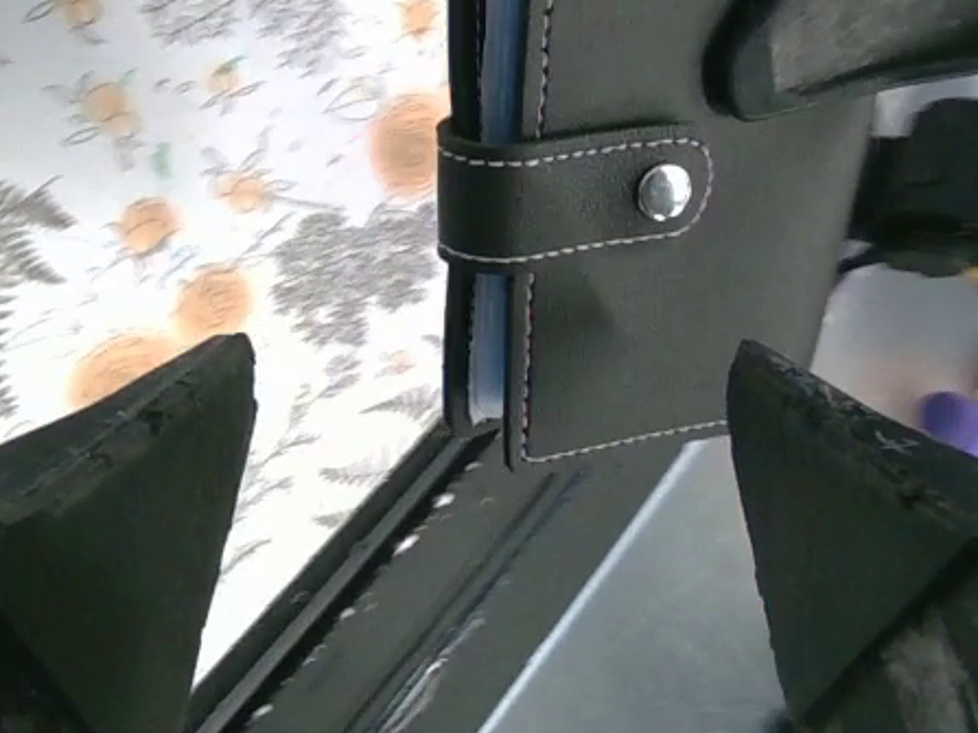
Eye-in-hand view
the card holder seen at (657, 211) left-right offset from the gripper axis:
29 mm right
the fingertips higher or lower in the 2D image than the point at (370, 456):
higher
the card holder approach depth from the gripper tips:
24 mm
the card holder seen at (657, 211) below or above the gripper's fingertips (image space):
above
